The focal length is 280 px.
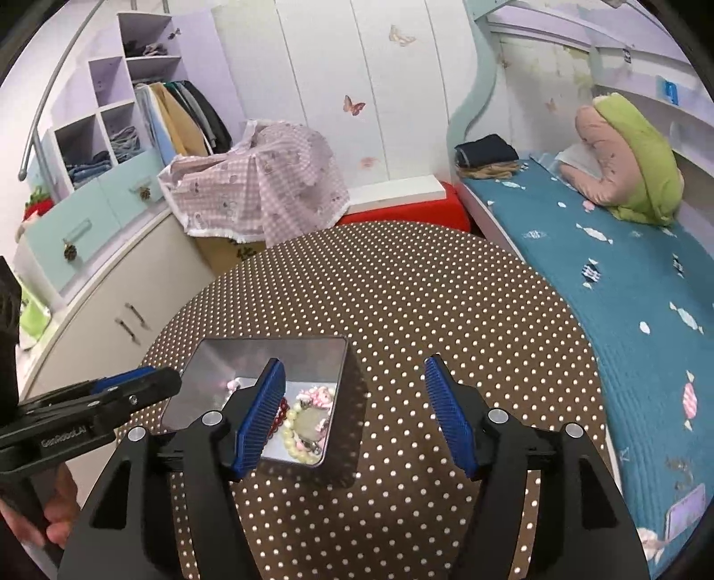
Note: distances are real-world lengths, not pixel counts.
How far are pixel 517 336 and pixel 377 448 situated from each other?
0.163 m

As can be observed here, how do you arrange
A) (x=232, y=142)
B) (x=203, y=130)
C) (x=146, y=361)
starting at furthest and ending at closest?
(x=232, y=142) → (x=203, y=130) → (x=146, y=361)

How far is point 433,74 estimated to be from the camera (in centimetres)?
110.2

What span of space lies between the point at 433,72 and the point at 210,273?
157.5 cm

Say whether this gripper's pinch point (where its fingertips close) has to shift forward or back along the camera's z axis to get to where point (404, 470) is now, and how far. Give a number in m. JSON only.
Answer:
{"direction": "forward", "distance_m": 0.040}

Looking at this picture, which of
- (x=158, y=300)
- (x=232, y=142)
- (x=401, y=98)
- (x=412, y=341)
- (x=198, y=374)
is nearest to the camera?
(x=198, y=374)

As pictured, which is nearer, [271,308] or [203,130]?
[271,308]

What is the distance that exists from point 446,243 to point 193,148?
1.265 metres

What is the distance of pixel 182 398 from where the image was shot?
0.625ft

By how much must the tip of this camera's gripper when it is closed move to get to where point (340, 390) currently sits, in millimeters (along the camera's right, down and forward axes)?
(-8, 20, 32)

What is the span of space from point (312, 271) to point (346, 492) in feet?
0.964

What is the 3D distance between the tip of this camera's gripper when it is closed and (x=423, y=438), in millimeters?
105

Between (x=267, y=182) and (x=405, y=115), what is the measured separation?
0.962 m

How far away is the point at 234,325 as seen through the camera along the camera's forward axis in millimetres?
344

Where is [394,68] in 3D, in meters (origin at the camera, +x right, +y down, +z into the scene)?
(0.232, -1.238, 1.107)

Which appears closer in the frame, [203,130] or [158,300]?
[158,300]

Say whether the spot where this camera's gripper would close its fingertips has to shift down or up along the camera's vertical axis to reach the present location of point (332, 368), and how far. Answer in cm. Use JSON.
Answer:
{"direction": "down", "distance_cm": 2.1}

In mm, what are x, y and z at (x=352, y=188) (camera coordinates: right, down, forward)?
(5, -664, 1595)

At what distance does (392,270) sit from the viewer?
1.154ft

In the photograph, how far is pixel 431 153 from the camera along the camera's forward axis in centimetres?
143.1

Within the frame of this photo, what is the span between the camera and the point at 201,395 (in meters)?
0.213

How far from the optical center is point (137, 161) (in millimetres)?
792

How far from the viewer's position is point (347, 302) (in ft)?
1.065

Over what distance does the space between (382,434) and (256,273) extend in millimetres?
328

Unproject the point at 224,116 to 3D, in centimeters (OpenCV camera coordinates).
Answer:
(-73.5, -104.3, 122.2)

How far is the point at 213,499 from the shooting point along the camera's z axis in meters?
0.044

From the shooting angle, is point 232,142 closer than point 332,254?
No
